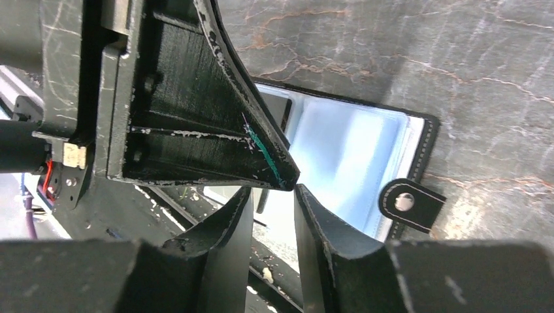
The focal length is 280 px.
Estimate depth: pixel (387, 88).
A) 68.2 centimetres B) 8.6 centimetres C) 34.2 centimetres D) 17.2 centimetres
D
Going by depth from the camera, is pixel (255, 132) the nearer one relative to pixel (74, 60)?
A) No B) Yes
A
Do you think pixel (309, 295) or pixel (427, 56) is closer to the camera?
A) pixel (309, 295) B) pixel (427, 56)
A
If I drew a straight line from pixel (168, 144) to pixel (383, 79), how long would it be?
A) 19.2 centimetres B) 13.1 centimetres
B
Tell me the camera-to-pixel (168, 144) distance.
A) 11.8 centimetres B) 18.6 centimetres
A
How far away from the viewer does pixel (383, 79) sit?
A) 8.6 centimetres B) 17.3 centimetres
B
